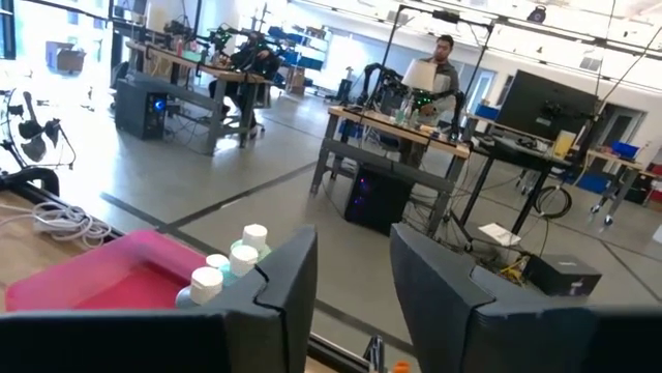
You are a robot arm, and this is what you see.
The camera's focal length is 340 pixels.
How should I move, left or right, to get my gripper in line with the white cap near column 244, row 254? The white cap near column 244, row 254? left.
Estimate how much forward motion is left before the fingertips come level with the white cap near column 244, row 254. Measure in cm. Something like 20.3cm.
